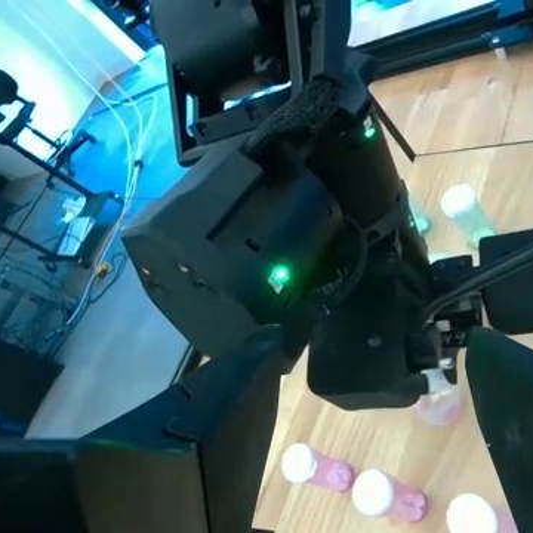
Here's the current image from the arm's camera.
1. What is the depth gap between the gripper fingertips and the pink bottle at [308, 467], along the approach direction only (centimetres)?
Roughly 17.8 centimetres.
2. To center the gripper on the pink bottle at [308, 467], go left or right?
That's left.
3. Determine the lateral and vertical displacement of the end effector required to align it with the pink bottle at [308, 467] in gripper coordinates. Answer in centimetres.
The gripper should go 2.7 centimetres left and 19.5 centimetres down.
